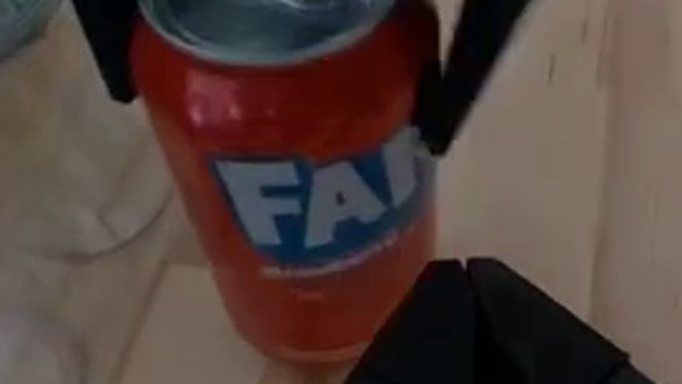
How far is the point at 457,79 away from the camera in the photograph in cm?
15.8

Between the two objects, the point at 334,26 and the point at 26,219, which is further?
the point at 26,219

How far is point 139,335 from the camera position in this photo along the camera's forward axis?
260 millimetres

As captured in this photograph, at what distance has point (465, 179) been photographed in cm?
27.1

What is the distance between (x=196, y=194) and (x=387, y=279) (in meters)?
0.05

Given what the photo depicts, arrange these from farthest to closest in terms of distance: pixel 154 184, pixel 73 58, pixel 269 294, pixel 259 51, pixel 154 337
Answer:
pixel 73 58 > pixel 154 184 > pixel 154 337 > pixel 269 294 > pixel 259 51

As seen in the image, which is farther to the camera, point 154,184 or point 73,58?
point 73,58

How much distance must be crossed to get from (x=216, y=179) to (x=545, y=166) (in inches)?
5.58

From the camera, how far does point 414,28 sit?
0.15 metres

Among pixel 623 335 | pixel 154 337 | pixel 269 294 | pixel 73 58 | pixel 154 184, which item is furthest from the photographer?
pixel 73 58

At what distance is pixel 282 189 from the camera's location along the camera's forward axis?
0.16m

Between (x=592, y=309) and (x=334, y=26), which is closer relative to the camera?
(x=334, y=26)

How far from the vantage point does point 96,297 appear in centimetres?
27.1

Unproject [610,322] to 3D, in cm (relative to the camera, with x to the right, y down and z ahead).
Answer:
(7.9, 3.8, 23.6)

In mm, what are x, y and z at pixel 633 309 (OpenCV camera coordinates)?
(86, 35, 237)

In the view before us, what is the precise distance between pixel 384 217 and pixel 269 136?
0.04 metres

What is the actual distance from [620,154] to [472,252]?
2.42 inches

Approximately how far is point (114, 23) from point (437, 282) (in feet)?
0.33

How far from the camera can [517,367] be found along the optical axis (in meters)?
0.07

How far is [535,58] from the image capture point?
29.5cm

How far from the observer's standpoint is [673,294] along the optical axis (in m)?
0.24

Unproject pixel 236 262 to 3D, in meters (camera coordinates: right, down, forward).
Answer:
(-0.023, 0.016, 0.188)

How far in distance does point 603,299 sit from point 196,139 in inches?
5.59
